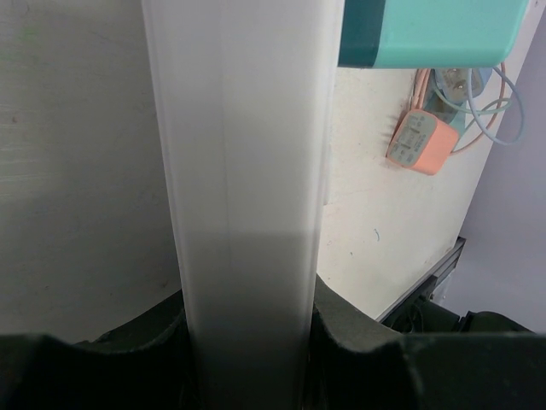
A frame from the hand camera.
Between the spot at pixel x=204, y=321 and the spot at pixel x=31, y=265, the more distant from the lens is the spot at pixel x=31, y=265.
The camera sees the spot at pixel x=68, y=62 at a depth of 86 millimeters.
The additional distance from the camera to the spot at pixel x=498, y=205, beyond the spot at pixel x=219, y=381, is 579 millimeters.
The camera's distance to the spot at pixel x=380, y=89 is greater than its distance to the spot at pixel x=68, y=272 by 108 millimeters.
